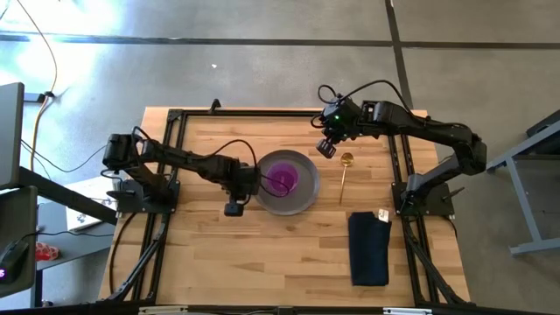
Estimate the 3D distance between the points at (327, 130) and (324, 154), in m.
0.078
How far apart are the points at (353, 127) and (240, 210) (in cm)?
44.0
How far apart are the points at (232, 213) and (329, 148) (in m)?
0.375
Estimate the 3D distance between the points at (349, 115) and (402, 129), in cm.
12.5
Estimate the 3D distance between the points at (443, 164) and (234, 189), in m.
0.619
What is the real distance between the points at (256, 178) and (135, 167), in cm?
32.2
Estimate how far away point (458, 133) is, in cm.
63.6
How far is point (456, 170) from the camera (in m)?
0.708
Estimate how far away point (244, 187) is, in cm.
89.9
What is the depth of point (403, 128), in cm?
65.3
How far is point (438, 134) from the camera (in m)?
0.636
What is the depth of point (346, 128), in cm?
75.0
